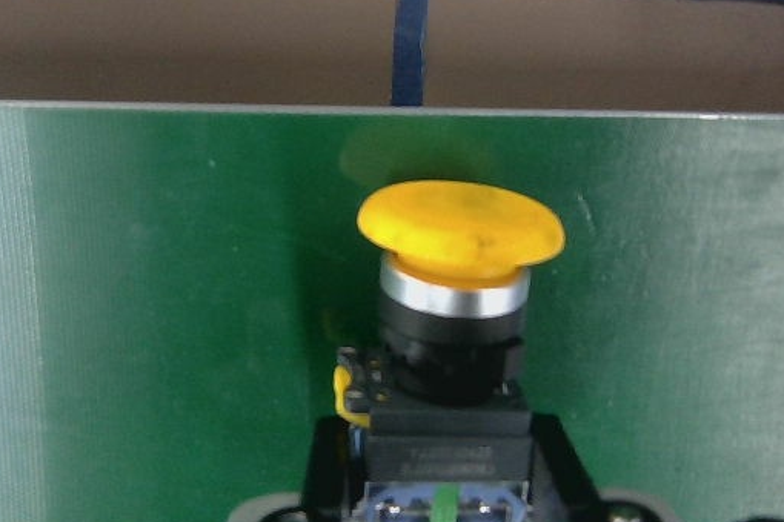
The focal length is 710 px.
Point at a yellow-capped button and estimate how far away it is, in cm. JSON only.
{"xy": [452, 234], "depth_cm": 13.7}
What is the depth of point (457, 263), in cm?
13.6
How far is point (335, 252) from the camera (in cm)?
16.0
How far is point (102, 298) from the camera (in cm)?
15.3
